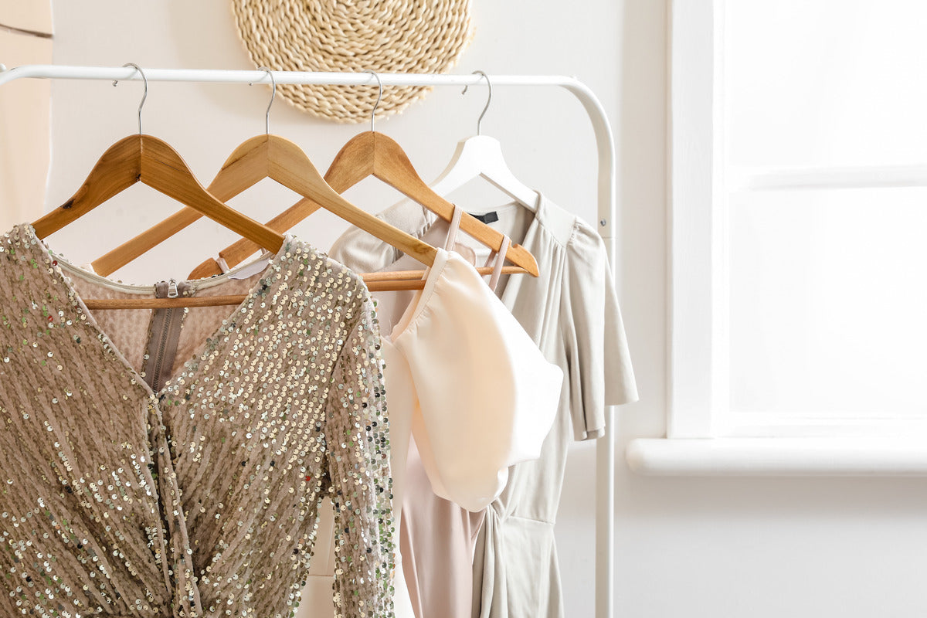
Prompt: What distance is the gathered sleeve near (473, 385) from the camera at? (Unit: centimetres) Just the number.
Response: 146.4

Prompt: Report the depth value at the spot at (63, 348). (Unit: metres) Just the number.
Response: 1.362

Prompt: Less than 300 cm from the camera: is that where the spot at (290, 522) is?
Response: Yes.

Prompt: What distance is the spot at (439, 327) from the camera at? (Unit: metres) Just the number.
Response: 1.491

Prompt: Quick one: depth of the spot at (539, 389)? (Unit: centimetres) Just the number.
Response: 149.3

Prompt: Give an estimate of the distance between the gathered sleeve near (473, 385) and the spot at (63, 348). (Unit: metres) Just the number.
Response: 0.526

